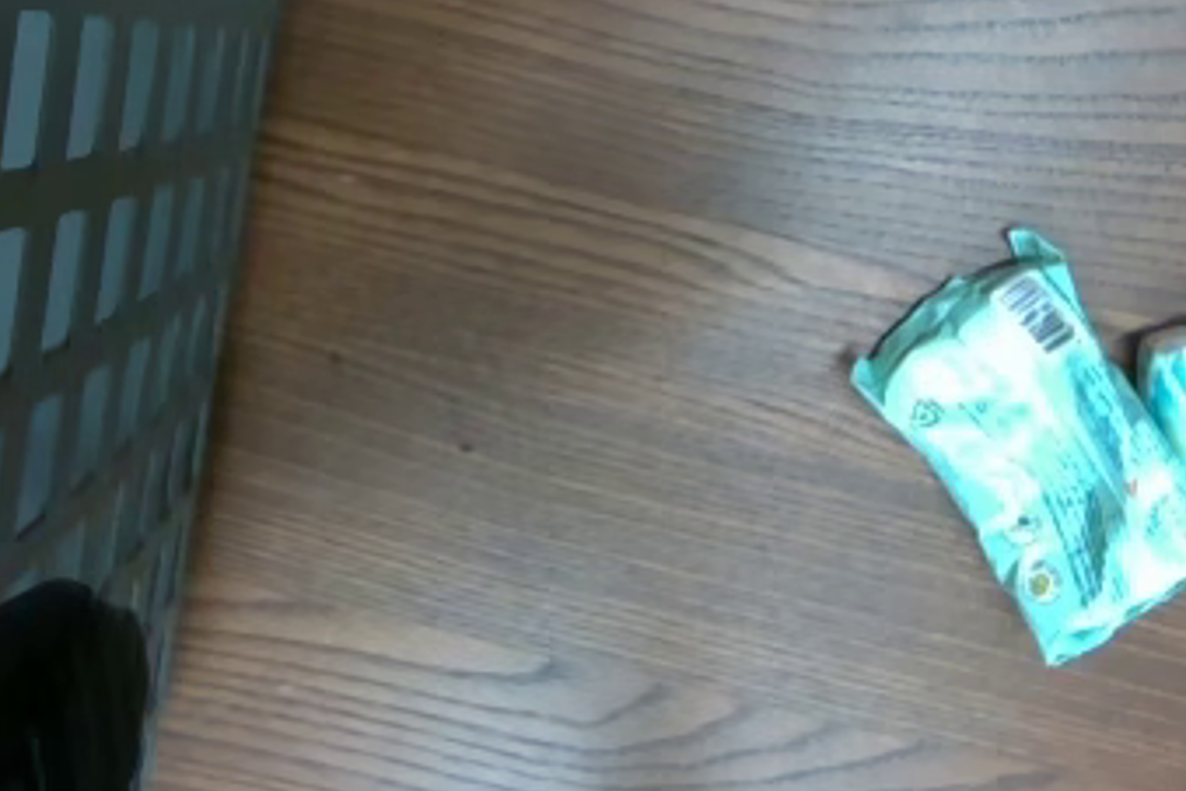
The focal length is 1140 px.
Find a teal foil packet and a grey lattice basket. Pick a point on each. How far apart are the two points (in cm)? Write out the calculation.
Teal foil packet: pixel (991, 383), depth ≈ 35.7 cm
Grey lattice basket: pixel (19, 1), depth ≈ 17.3 cm
Difference in the image plane ≈ 21.6 cm
Depth difference = 35.7 - 17.3 = 18.4 cm
Straight-line distance = √(difference in the image plane² + depth difference²) = √(21.6² + 18.4²) = 28.4 cm
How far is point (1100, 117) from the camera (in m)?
0.369
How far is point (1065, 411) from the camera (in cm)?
35.6
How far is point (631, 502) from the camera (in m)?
0.389
